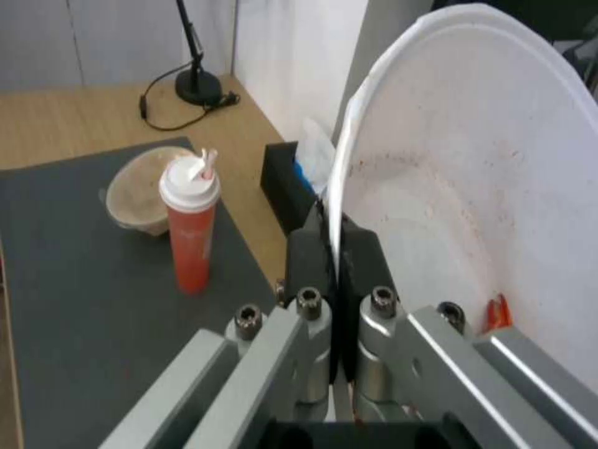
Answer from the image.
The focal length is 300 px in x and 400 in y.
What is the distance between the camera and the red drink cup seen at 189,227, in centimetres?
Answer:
About 47.2 cm
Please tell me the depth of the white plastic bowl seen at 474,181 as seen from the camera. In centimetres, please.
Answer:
About 20.8 cm
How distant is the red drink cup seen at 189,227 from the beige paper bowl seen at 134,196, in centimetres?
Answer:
About 23.5 cm
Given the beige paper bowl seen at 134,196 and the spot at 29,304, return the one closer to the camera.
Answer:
The spot at 29,304
